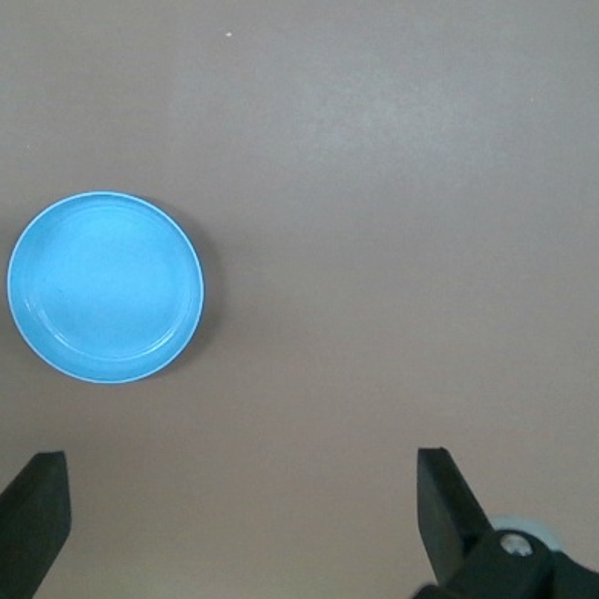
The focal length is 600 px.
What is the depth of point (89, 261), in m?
0.610
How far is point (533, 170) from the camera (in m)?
0.609
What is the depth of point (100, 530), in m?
0.657
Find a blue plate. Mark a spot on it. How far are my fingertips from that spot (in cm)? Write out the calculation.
Where the fingertips would meet: at (243, 460), depth ≈ 16.4 cm
Blue plate: at (103, 276), depth ≈ 61.2 cm
Forward = object depth - fingertip depth = 61.2 - 16.4 = 44.8 cm
Right of the fingertips ≈ -17.4 cm
Down from the fingertips ≈ -2.7 cm
Distance = √(forward² + right² + down²) = √(44.8² + (-17.4)² + (-2.7)²) = 48.1 cm
